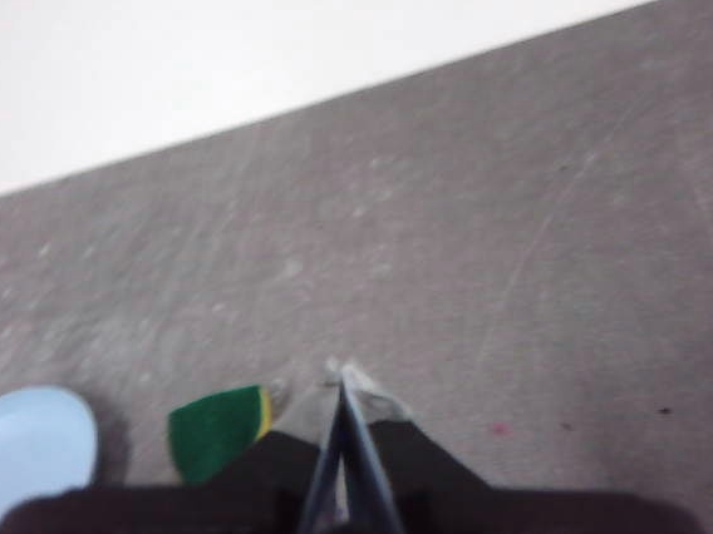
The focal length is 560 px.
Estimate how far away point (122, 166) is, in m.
0.812
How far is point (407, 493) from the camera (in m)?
0.074
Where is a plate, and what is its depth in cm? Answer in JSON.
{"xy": [26, 445], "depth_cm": 44.4}
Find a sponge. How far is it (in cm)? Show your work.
Pixel: (214, 428)
Endpoints: (171, 453), (270, 408)
Size in pixels = √((270 − 171)² + (453 − 408)²) = 109 px
Real size ≈ 6.7 cm
Depth = focal length × real size / size in pixels = 560 × 6.7 / 109 = 34.4 cm
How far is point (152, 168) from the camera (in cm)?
77.1
